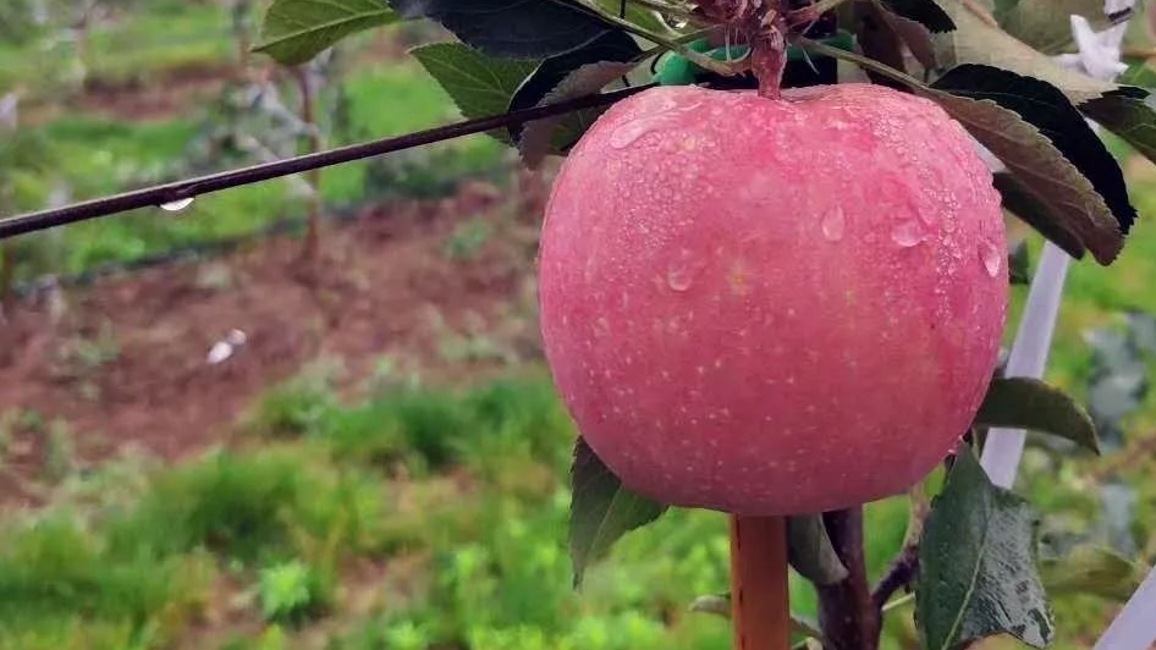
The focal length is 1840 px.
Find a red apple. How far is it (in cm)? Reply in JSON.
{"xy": [772, 292], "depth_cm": 32.4}
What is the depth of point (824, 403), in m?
0.327
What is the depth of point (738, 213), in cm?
32.5
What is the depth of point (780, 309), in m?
0.324
